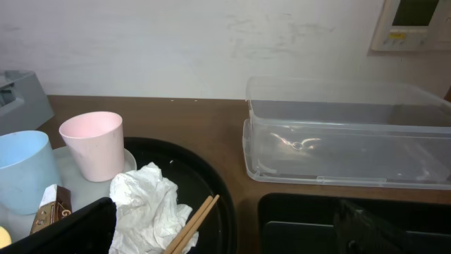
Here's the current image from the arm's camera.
Counting everything to the gripper's right as seen by the camera, is the light blue cup @ (x=29, y=169) one of the things counted?
A) yes
B) no
B
Laying a cloth over one half of the frame, left or right, which half leaves the light blue cup @ (x=29, y=169) uncovered?
A) left
B) right
B
In a per-half count of items, which half's total, left or right, does the pink cup @ (x=103, y=144) not add to?
A) left
B) right
B
